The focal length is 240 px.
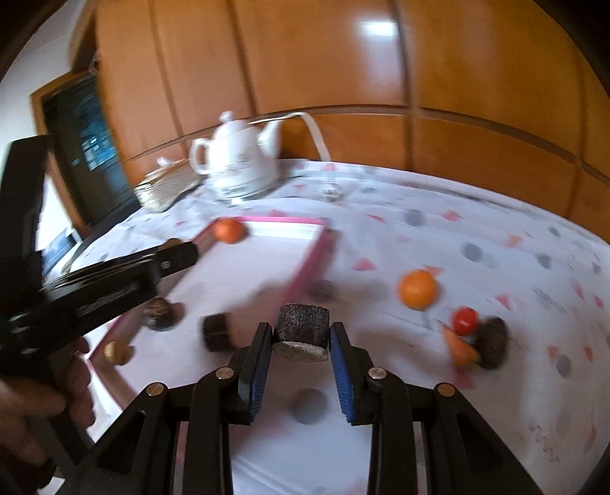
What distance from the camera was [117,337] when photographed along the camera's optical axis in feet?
0.699

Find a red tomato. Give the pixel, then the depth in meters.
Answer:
(464,321), 0.170 meters

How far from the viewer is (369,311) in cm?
21.9

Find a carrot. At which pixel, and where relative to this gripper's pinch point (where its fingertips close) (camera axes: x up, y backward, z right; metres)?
[459, 347], offset (-0.033, -0.028, 0.135)

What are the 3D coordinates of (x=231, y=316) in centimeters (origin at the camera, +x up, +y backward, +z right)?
(-5.3, -23.5, -7.1)

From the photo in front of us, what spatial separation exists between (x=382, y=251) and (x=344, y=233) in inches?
2.27

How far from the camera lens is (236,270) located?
0.293m

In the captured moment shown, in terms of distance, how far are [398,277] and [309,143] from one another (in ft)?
1.282

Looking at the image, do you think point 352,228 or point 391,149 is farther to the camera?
point 391,149

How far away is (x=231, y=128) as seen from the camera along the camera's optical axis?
400mm

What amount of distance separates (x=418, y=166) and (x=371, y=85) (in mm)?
186

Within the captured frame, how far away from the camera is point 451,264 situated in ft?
0.814

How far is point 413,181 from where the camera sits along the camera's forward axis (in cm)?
39.3

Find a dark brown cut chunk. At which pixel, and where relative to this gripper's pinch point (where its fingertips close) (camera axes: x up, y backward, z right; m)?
[301,330], offset (0.005, 0.019, 0.000)

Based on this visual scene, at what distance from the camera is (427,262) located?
0.258 meters

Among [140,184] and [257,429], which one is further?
[140,184]

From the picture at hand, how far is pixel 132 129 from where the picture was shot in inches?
32.03

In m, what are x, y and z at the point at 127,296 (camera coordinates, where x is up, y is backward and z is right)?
(-0.014, -0.083, -0.077)

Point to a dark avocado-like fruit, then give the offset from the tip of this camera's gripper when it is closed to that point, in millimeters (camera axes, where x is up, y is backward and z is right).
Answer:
(493, 340), offset (-28, -12, 164)

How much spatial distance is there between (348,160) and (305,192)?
137 millimetres

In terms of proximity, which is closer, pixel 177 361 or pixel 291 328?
pixel 291 328
